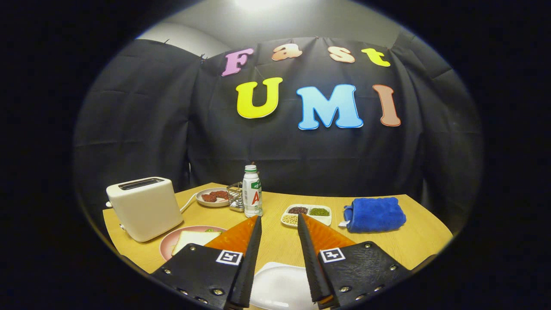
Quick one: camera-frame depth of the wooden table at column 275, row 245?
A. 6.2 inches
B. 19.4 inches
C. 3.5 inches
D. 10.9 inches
D

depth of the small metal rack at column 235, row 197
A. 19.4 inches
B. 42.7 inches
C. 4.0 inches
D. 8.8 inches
A

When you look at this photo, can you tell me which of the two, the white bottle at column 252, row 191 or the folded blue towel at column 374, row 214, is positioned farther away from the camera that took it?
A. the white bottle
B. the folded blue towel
A

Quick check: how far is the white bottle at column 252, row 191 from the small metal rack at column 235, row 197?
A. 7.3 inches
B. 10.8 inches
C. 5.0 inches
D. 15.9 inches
C

